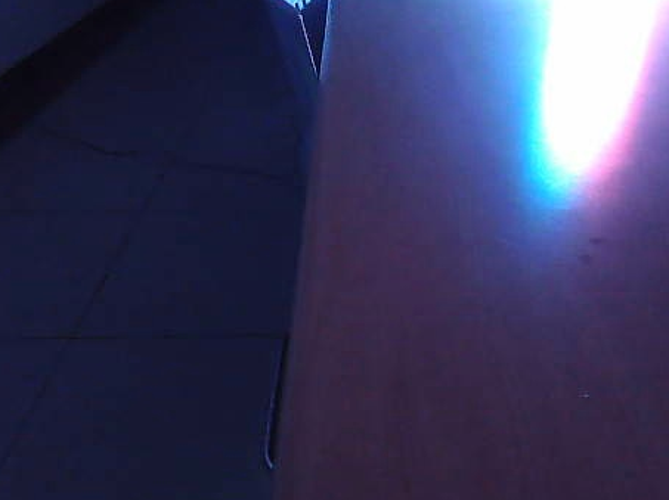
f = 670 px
Of the two, the point at (460, 28) and the point at (21, 480), the farther is the point at (21, 480).
The point at (73, 124) has a depth from the camera of 2.74 metres.
Measured from the camera, the point at (231, 227) is 2.00 metres away.
Of the point at (461, 90) and the point at (176, 362), the camera is closer to the point at (461, 90).
Measured point to point, the point at (461, 90) and the point at (73, 124) are 2.38 metres apart.
A string stretched from the point at (231, 227) to the point at (21, 480) would measure 0.92 metres.
